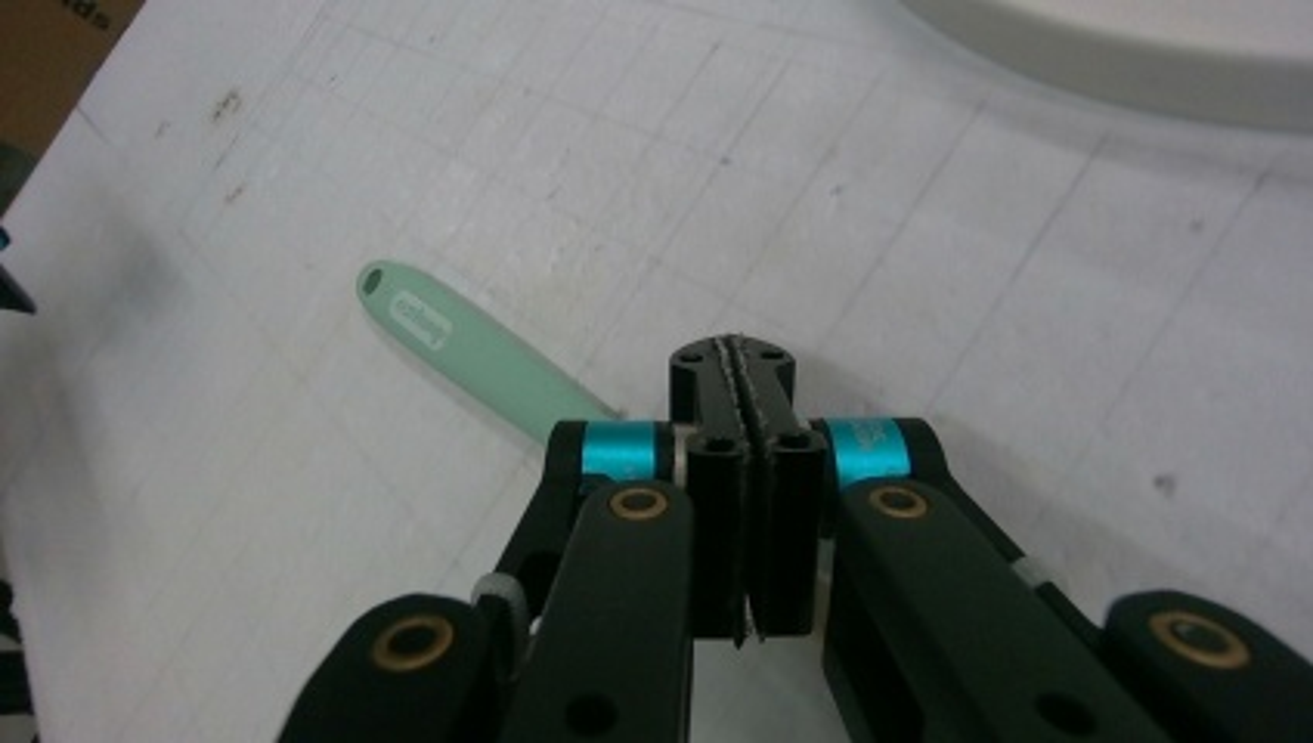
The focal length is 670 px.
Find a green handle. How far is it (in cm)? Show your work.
Position in the image: (425, 317)
Edge pixels: (458, 386), (501, 325)
Apparent span = √((501 − 458)² + (386 − 325)²) = 75 px
Actual span ≈ 1.6 cm
Depth = focal length × actual span ÷ apparent span = 670 × 1.6 ÷ 75 = 14.3 cm
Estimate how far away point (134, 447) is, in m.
0.209
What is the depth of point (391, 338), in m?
0.163
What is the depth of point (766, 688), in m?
0.095
